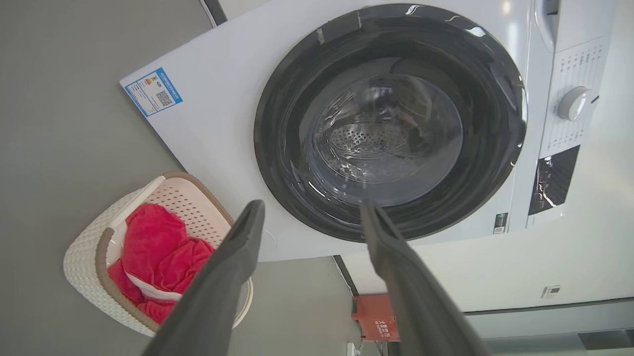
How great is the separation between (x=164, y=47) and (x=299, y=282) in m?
0.91

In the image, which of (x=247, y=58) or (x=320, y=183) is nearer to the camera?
(x=247, y=58)

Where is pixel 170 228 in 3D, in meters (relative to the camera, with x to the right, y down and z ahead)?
(-0.294, 0.116, 0.486)

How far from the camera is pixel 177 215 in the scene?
498 mm

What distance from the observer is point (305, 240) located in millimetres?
648

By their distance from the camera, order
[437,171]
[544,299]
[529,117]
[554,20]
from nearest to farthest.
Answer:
[554,20] < [529,117] < [437,171] < [544,299]

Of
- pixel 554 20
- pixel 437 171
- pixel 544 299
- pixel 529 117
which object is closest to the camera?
pixel 554 20

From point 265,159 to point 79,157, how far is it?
0.31 meters

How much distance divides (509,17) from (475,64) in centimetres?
7.8

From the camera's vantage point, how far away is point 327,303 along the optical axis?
3.831 ft

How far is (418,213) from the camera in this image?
0.52 meters

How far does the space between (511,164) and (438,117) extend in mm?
151

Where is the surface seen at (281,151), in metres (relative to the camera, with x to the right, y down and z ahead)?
(-0.068, -0.040, 0.481)

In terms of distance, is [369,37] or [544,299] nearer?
[369,37]

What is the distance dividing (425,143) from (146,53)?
665 millimetres

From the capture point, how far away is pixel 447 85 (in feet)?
1.22

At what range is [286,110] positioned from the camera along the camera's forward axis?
0.43m

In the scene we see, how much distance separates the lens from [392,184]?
536mm

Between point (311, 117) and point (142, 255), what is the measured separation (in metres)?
0.39

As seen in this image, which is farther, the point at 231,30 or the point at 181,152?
the point at 181,152

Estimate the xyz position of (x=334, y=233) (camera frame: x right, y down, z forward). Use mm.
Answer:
(45, 150, 587)

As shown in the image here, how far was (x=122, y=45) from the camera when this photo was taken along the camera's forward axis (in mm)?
510

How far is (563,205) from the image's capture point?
0.49 m
